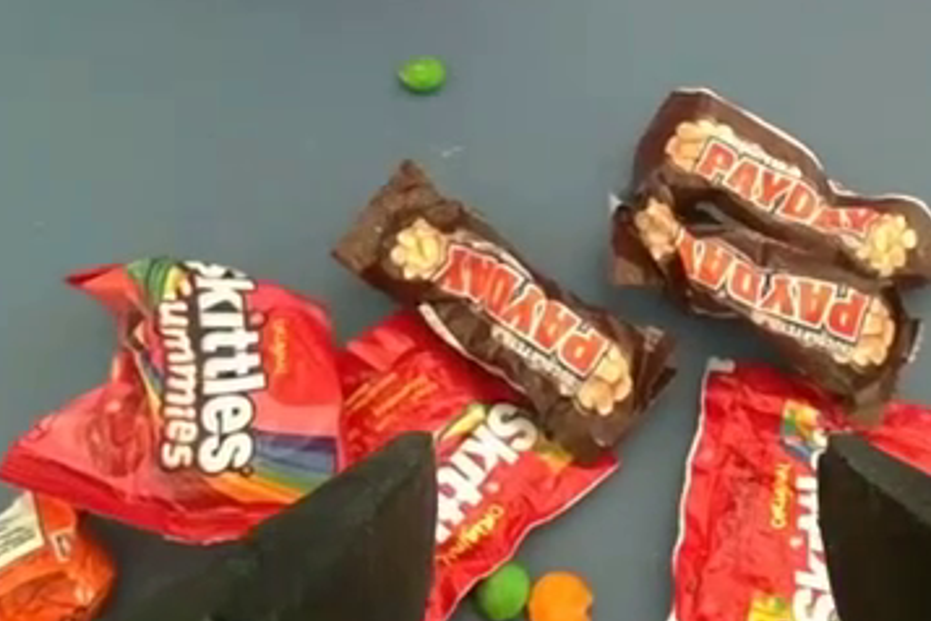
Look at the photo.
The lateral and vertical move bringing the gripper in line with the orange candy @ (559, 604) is 1.0cm to the left and 7.7cm down.
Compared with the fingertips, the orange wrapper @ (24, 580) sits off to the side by 12.2cm to the left.
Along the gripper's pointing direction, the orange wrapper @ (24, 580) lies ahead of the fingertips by 4.9cm.
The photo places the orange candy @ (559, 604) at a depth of 20.0cm.
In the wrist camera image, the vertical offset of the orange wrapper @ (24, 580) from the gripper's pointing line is 5.7cm down.
